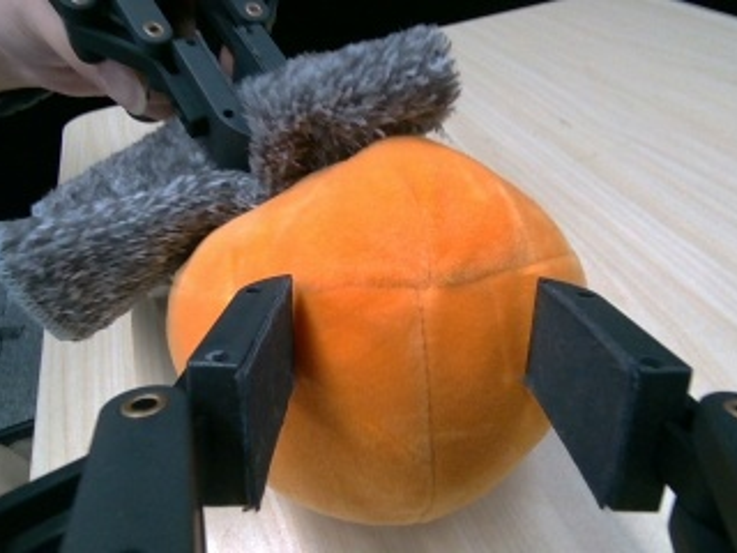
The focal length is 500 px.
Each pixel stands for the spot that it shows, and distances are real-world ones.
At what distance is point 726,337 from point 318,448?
194mm

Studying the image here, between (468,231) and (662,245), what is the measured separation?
20.2 centimetres

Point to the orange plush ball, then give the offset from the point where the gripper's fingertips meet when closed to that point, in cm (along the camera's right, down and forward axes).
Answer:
(394, 312), offset (-0.3, 0.0, -1.8)

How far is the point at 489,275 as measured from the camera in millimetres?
99

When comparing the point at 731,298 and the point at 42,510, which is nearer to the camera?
the point at 42,510

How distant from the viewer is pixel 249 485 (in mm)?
69

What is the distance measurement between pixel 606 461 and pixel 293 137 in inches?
4.05

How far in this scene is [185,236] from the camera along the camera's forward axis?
0.471 feet

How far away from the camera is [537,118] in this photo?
36.1cm

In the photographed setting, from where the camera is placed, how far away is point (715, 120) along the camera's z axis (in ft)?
1.111

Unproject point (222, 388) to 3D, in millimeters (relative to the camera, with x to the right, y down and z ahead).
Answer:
(-19, 15, 65)

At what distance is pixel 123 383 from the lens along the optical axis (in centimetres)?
22.0

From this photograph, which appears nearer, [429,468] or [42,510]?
[42,510]

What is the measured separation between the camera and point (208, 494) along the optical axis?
0.227 feet

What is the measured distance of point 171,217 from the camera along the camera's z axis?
0.140m

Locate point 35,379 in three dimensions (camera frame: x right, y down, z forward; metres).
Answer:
(-0.721, 0.222, 1.070)

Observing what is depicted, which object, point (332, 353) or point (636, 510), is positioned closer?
point (636, 510)

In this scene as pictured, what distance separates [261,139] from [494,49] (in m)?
0.399
